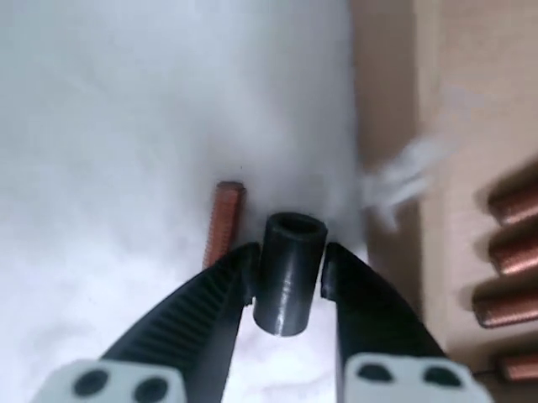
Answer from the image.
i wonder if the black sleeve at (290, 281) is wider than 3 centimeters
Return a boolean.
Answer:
false
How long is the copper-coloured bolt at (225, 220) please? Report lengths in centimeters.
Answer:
Maybe 2.5 centimeters.
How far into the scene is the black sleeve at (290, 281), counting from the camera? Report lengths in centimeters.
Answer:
11.5 centimeters.
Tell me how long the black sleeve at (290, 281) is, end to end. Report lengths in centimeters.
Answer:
Probably 4.0 centimeters.
